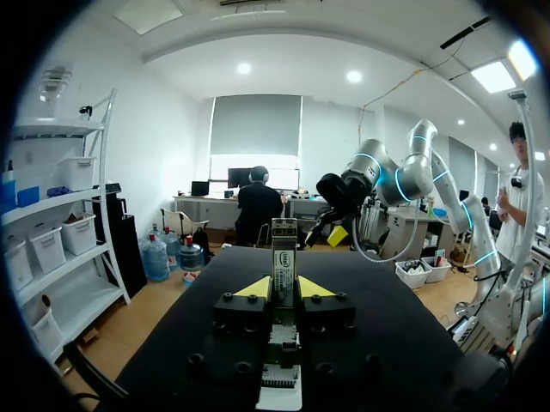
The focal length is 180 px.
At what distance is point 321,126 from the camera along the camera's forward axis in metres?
2.88

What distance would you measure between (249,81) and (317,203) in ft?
7.58

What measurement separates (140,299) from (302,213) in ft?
8.54

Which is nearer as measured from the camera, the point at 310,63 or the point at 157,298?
the point at 157,298

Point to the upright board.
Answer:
(284, 233)

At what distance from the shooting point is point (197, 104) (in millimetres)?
2729

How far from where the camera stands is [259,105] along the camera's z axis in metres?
2.82

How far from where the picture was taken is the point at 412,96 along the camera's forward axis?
1876 millimetres

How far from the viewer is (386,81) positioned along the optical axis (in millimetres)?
1765

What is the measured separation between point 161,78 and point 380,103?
3555 mm

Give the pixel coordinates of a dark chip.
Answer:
[284,258]

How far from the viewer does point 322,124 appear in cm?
287.0

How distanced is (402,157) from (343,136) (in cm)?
119.3

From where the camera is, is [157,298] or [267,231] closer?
[157,298]

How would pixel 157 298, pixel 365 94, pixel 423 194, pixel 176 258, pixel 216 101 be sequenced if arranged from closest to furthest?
pixel 423 194, pixel 157 298, pixel 176 258, pixel 365 94, pixel 216 101

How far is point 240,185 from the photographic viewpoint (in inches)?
110.57

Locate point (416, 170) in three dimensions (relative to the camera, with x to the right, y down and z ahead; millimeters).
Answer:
(336, -100, 360)

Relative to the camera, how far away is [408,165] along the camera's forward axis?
15.32 inches

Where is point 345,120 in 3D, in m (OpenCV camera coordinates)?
(1.124, -1.614, 2.847)
